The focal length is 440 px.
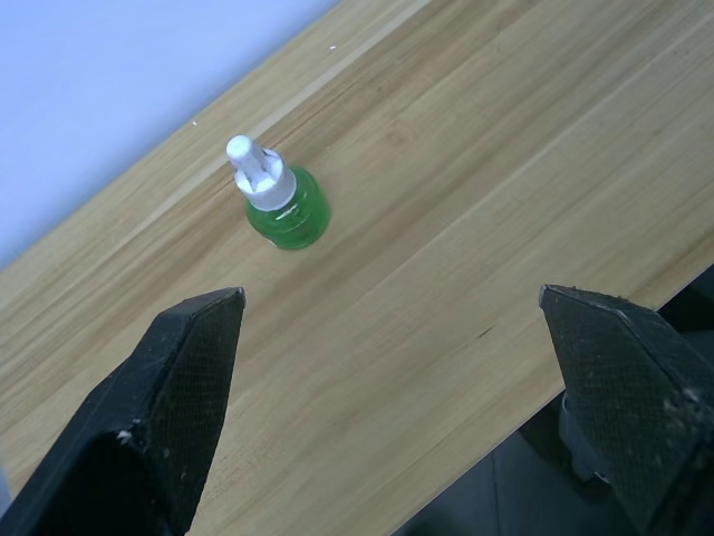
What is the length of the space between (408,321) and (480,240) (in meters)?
0.06

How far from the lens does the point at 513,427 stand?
21.1 cm

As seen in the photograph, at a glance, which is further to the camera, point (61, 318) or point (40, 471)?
point (61, 318)

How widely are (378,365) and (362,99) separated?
176 millimetres

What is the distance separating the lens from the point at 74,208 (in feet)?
1.02

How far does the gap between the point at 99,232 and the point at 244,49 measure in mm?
166

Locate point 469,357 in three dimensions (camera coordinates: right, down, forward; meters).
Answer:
(0.058, 0.047, 0.224)

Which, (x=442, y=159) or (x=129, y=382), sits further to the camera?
(x=442, y=159)

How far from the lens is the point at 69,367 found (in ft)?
0.93

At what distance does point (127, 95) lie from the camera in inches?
11.16

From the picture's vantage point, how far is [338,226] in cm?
26.7

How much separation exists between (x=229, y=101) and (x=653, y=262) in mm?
289

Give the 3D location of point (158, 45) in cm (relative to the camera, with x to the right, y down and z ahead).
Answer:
(-12.2, -13.6, 27.3)

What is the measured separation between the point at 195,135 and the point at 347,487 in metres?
0.25

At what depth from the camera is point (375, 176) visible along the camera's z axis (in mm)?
272

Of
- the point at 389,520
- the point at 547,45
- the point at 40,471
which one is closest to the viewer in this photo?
the point at 40,471

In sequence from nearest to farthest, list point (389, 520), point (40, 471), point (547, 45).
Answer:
1. point (40, 471)
2. point (389, 520)
3. point (547, 45)

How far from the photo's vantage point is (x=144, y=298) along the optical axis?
28.7 centimetres

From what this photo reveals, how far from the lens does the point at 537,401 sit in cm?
21.1

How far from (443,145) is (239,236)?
13.9 centimetres

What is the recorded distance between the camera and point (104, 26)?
248 mm

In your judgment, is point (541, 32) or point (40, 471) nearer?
point (40, 471)

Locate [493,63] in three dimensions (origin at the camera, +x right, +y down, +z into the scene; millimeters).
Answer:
(87, -127, 278)
